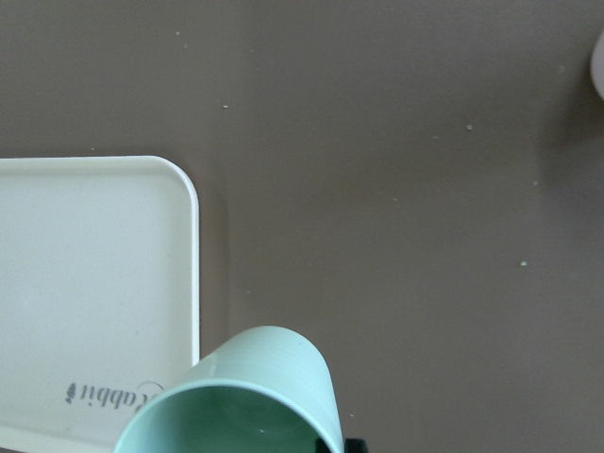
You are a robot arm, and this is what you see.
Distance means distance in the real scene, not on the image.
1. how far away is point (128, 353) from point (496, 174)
26.8 centimeters.
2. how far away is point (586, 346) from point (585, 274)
3.9 centimeters.
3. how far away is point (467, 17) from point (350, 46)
6.6 centimeters.
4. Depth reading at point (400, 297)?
25.9 centimeters.
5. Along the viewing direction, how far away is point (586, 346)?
23.4 centimeters.
